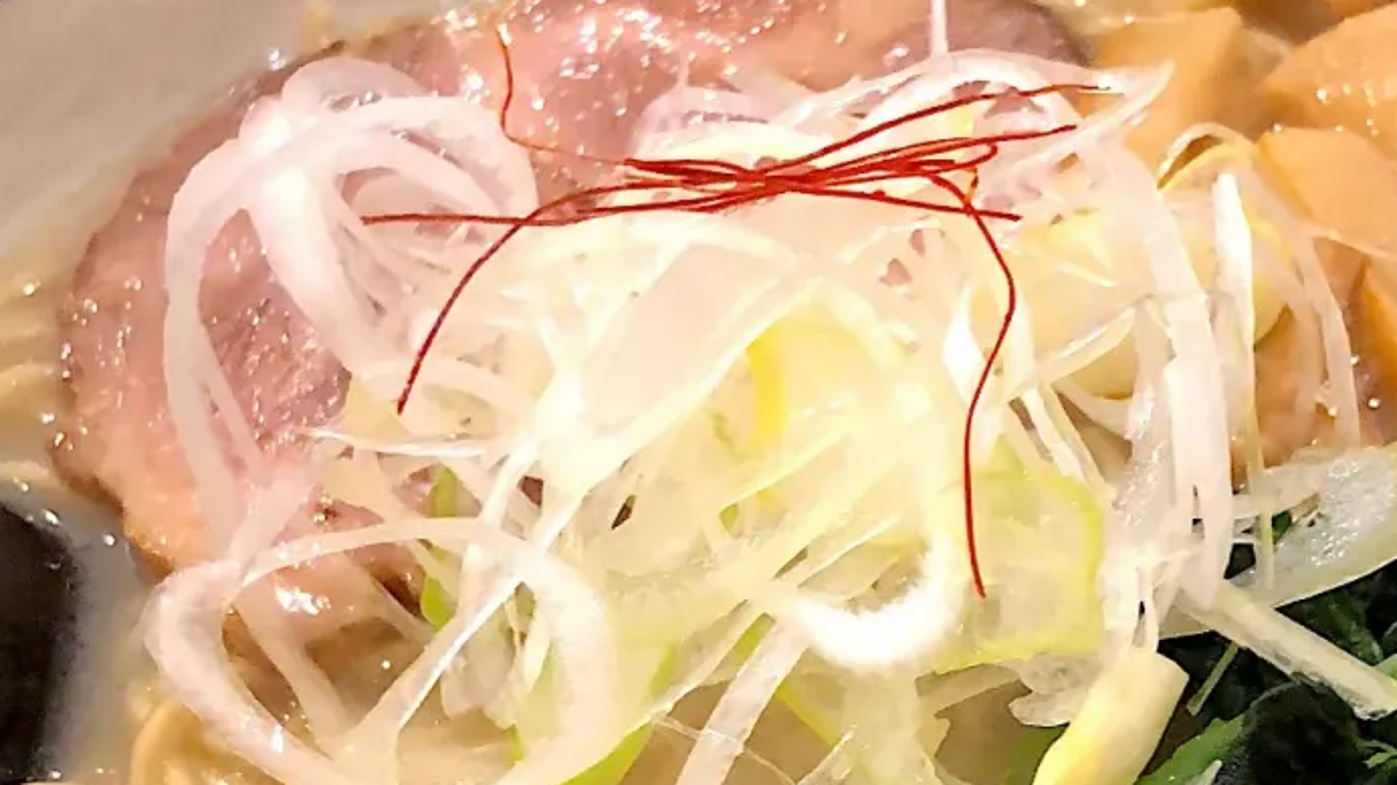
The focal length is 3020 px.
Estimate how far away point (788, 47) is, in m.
0.25
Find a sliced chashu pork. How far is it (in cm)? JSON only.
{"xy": [564, 105], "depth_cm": 24.8}
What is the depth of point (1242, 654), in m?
0.21
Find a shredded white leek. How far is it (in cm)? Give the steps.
Pixel: (739, 442)
Edges: (202, 503), (1351, 380)
Apparent size = √((1351 − 202)² + (503 − 380)²) = 1156 px
True size ≈ 8.3 cm
Distance = focal length × true size ÷ apparent size = 3020 × 8.3 ÷ 1156 = 21.7 cm
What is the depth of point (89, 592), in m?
0.24
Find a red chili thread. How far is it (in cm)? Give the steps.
Pixel: (774, 184)
Edges: (376, 214), (1012, 218)
Apparent size = √((1012 − 376)² + (218 − 214)²) = 636 px
True size ≈ 4.7 cm
Distance = focal length × true size ÷ apparent size = 3020 × 4.7 ÷ 636 = 22.3 cm
